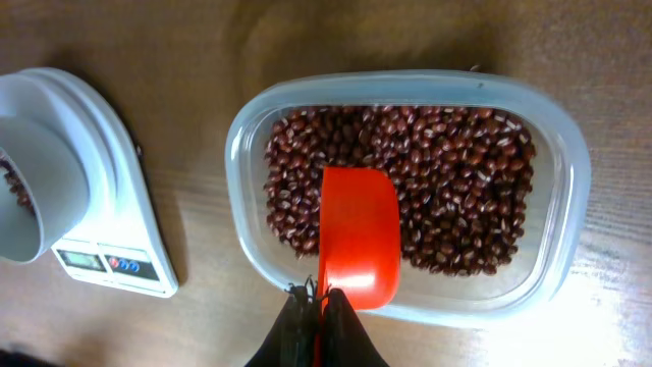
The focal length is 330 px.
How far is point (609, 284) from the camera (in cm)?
20.2
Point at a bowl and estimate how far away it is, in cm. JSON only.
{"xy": [46, 166], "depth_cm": 23.4}
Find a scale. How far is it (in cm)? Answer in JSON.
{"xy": [109, 253], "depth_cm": 32.9}
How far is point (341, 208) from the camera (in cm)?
11.3
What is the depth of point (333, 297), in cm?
8.4
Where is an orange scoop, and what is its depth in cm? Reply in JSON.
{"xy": [359, 220], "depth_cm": 11.2}
